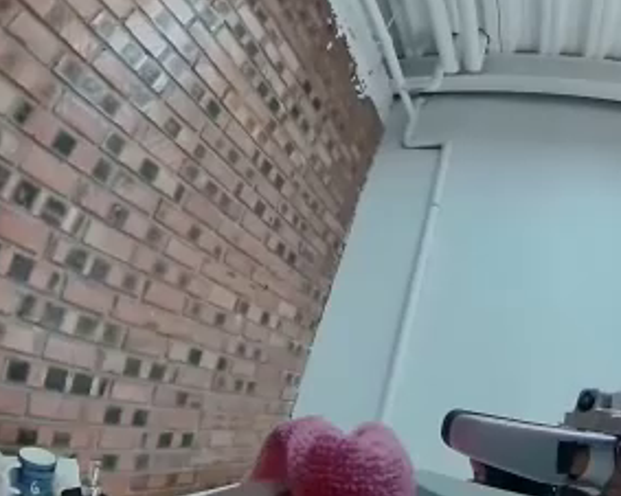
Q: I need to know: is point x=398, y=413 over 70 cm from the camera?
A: yes
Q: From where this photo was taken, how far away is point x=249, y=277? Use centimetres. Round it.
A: 110 cm
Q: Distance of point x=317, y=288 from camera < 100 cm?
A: no
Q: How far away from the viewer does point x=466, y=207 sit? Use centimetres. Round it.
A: 138 cm
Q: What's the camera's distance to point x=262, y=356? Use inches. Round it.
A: 46 in
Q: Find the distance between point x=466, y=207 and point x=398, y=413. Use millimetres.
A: 942 mm
